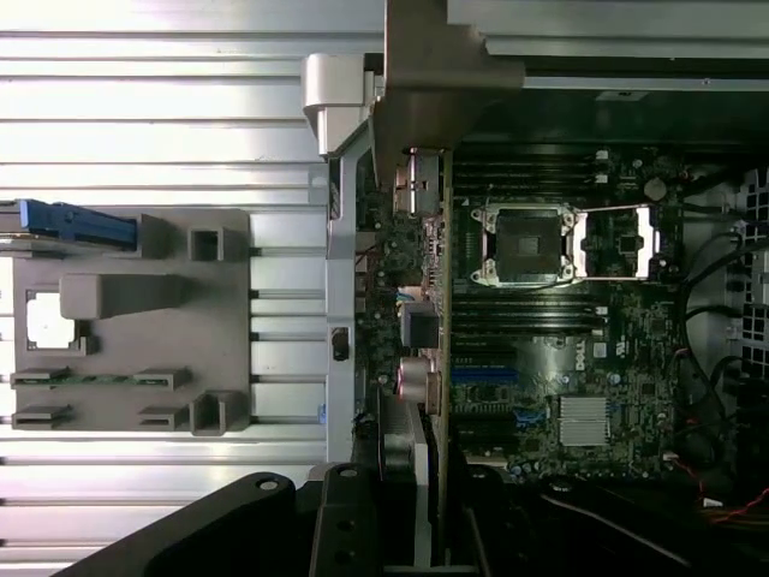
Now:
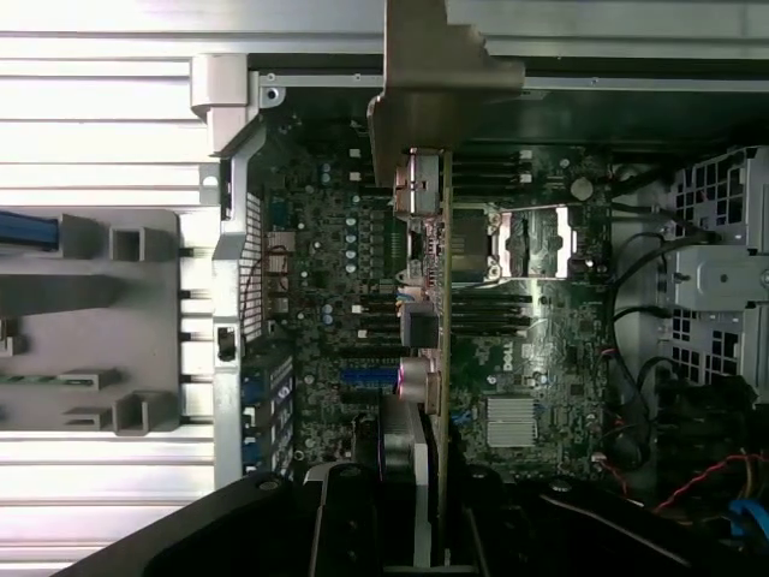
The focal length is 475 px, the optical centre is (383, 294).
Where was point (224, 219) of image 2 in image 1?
[331, 218]
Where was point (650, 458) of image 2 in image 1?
[724, 457]
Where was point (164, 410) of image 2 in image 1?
[235, 410]
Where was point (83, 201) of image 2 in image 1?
[154, 201]
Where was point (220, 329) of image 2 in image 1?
[335, 329]
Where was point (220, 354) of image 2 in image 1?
[334, 353]
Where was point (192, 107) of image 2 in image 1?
[304, 107]
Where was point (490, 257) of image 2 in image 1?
[564, 257]
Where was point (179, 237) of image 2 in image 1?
[250, 236]
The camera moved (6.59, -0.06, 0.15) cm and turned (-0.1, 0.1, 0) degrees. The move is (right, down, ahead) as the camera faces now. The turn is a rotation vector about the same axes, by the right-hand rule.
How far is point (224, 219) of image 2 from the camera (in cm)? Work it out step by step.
Same point in image 1: (331, 218)
Lens distortion: small
Corrected for the turn = (331, 218) rotated by (0.1, -0.1, 0) degrees = (330, 217)
Shift in x = 330 − 224 = 106 px
Pixels from centre = 330 − 383 = -53 px
Depth = (focal length × move right − pixels from centre × move ahead) / shift = (475 × 6.59 − (-53) × 0.15) / 106 = (3130.25 − (-7.95)) / 106 = 3138.2 / 106 = 29.6 cm
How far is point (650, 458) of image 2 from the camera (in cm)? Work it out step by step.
Same point in image 1: (724, 457)
Lens distortion: small
Corrected for the turn = (724, 457) rotated by (0.1, -0.1, 0) degrees = (723, 456)
Shift in x = 723 − 650 = 73 px
Pixels from centre = 723 − 383 = 340 px
Depth = (focal length × move right − pixels from centre × move ahead) / shift = (475 × 6.59 − 340 × 0.15) / 73 = (3130.25 − 51) / 73 = 3079.25 / 73 = 42.2 cm
